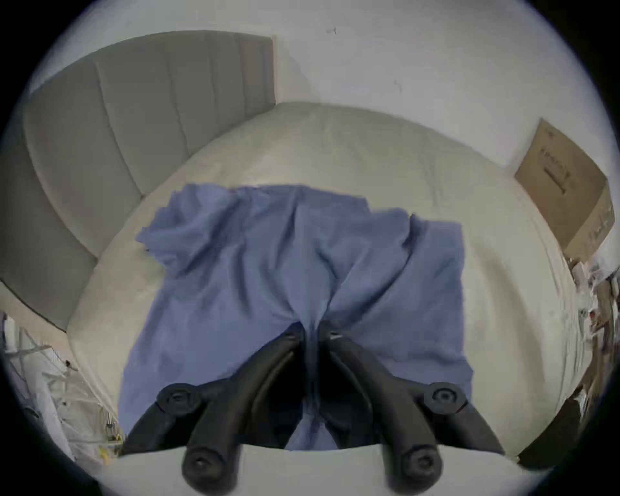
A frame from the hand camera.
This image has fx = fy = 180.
**Question:** Work out how far the spot at x=402, y=130 is from the camera's viewpoint. Reply in plain English.
**Answer:** The z-distance from the camera to the spot at x=402, y=130 is 66 centimeters.

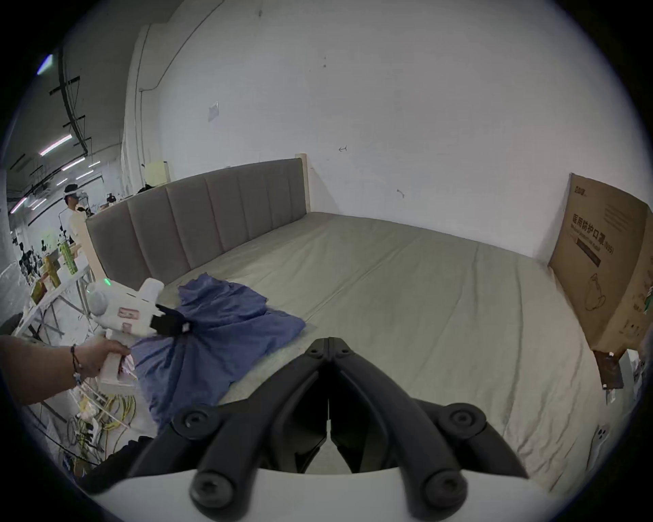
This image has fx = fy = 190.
**Question:** Work out how far the spot at x=378, y=235 is from the camera's viewpoint. Reply in plain English.
**Answer:** The z-distance from the camera to the spot at x=378, y=235 is 85 centimeters.

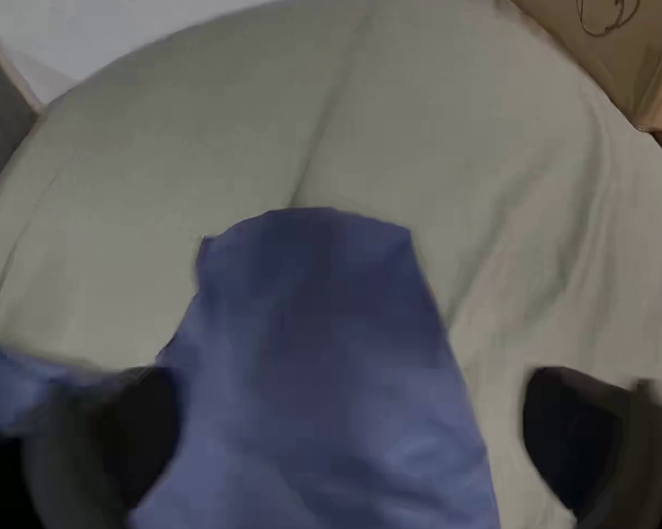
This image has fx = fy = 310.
**Question:** Work out how far the spot at x=242, y=375 is from the camera's viewpoint. Reply in plain English.
**Answer:** The z-distance from the camera to the spot at x=242, y=375 is 19 centimeters.

